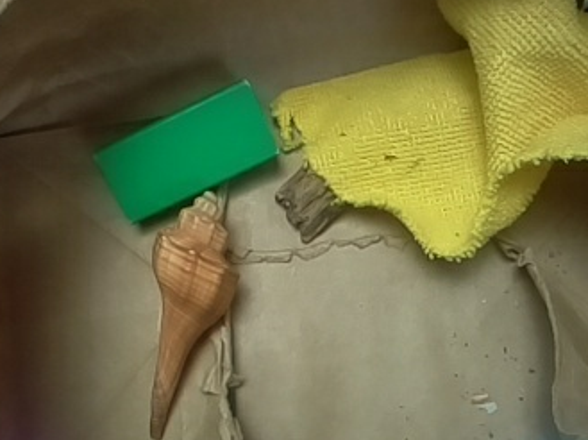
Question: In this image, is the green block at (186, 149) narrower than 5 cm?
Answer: yep

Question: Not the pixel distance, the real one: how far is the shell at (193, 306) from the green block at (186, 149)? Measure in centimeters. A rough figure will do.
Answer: 6 cm

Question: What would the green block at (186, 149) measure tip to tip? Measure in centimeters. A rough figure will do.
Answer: 6 cm

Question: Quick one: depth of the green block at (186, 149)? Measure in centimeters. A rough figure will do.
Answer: 21 cm

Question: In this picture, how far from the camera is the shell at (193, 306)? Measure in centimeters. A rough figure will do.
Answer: 20 cm

